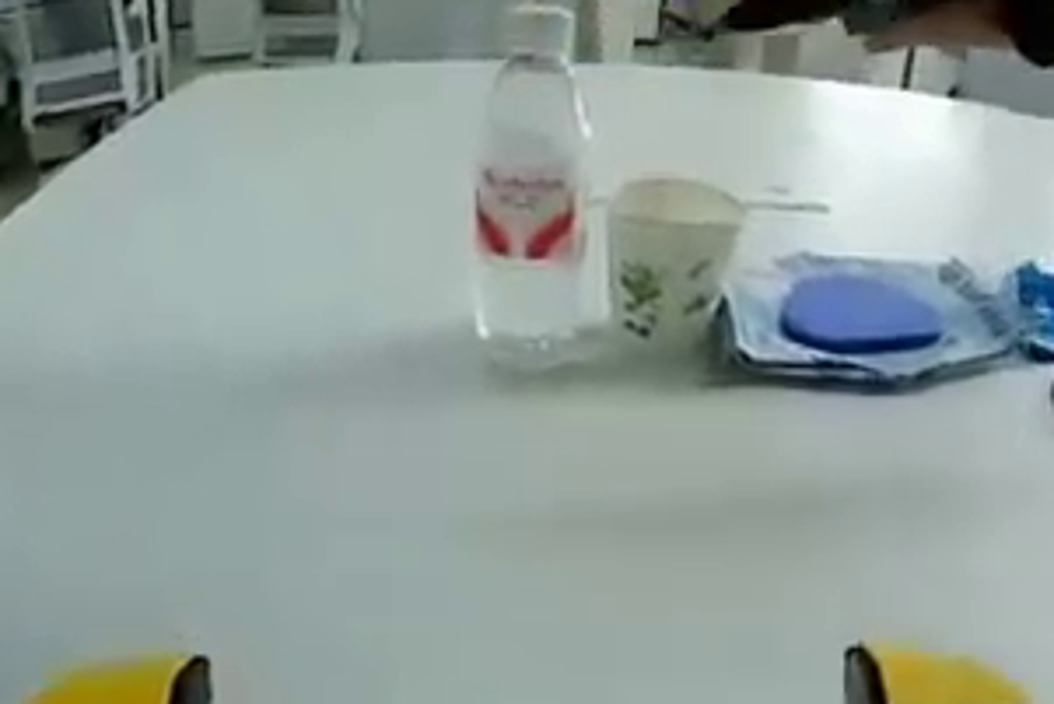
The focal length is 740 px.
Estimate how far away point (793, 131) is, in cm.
81.3
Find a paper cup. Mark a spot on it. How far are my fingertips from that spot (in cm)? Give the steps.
Where the fingertips would meet: pixel (511, 619), depth ≈ 12.4 cm
Paper cup: pixel (670, 229), depth ≈ 34.5 cm
Forward = object depth − fingertip depth = 34.5 − 12.4 = 22.1 cm
Right of the fingertips ≈ 7.2 cm
Down from the fingertips ≈ -10.1 cm
Distance = √(forward² + right² + down²) = √(22.1² + 7.2² + (-10.1)²) = 25.3 cm
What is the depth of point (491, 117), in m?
0.331
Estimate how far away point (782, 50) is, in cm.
334.9
